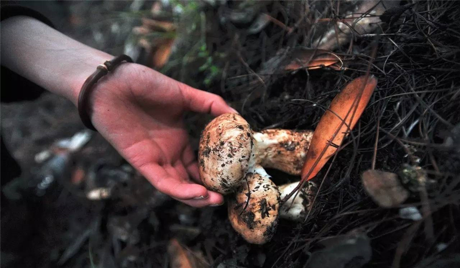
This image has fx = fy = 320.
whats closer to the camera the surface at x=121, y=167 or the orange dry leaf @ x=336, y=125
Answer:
the orange dry leaf @ x=336, y=125
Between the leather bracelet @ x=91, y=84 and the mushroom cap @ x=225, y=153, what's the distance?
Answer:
roughly 5.4 inches
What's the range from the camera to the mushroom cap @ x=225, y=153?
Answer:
roughly 9.6 inches
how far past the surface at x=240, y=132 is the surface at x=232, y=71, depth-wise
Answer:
roughly 5.0 inches
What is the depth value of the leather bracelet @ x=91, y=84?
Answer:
roughly 11.0 inches
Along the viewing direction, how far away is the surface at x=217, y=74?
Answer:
roughly 14.9 inches
